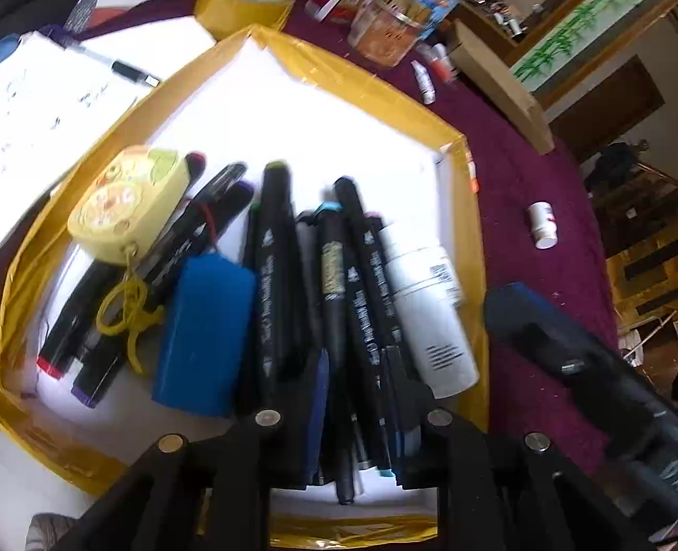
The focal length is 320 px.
1. Give me the depth of the gold-edged tray near <466, 264>. Use a full sentence.
In this image, the depth of the gold-edged tray near <466, 264> is roughly 21.3 centimeters.
2. What is the distance between the camera and the black pen near <334, 327>? Use a full sentence.
The camera's distance to the black pen near <334, 327> comes out to 14.3 centimeters.
3. Could you check which is nearer to the camera, the markers near <272, 285> or the spot at pixel <147, 61>? Use a full sentence.
For the markers near <272, 285> versus the spot at pixel <147, 61>, closer to the camera is the markers near <272, 285>.
4. Depth estimate for the spot at pixel <372, 403>, please. Use a full sentence.
From the lens, the spot at pixel <372, 403> is about 13.6 centimeters away.
5. Please identify which of the spot at pixel <513, 265> and the spot at pixel <294, 127> is nearest the camera. Use a full sentence.
Between the spot at pixel <513, 265> and the spot at pixel <294, 127>, the one more in the foreground is the spot at pixel <294, 127>.
6. How distant is the black pen near <334, 327> from the spot at pixel <147, 61>? Use a full sentence.
Going straight from the spot at pixel <147, 61> to the black pen near <334, 327> covers 26.1 centimeters.
